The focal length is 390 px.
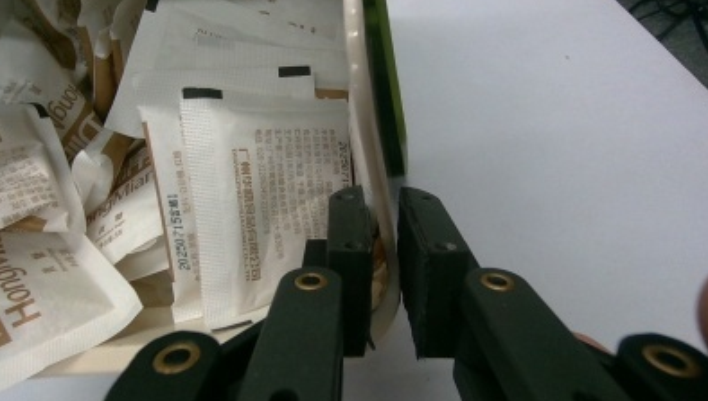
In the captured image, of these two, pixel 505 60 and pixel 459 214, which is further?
pixel 505 60

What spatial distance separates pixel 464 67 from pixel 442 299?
0.15m

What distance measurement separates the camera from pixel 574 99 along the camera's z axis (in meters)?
0.17

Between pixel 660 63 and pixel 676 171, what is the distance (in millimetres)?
59

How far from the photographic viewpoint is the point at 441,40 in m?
0.21

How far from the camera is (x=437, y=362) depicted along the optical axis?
0.423ft

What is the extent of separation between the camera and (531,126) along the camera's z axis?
0.558 ft

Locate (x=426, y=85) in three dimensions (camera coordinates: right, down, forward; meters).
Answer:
(0.036, -0.058, 0.196)

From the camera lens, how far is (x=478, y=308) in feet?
0.21

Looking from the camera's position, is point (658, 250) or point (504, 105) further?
point (504, 105)

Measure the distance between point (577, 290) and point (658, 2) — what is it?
4.394 feet

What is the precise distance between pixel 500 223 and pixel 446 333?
0.281 ft

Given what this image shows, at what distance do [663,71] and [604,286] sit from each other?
108 millimetres

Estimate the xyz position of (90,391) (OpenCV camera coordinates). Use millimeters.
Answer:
(-101, 73, 148)

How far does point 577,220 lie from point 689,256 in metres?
0.03

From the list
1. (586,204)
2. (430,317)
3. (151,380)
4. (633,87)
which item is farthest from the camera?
(633,87)

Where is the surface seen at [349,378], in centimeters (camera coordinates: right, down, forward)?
(-0.2, 6.0, 13.2)

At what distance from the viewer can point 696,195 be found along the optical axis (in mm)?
140

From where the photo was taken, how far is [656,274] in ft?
0.42

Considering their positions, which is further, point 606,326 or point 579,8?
point 579,8

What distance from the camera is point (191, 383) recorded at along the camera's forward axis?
0.05m

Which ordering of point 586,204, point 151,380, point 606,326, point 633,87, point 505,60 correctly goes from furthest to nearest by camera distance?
point 505,60 > point 633,87 > point 586,204 > point 606,326 > point 151,380

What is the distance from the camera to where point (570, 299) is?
0.429 feet
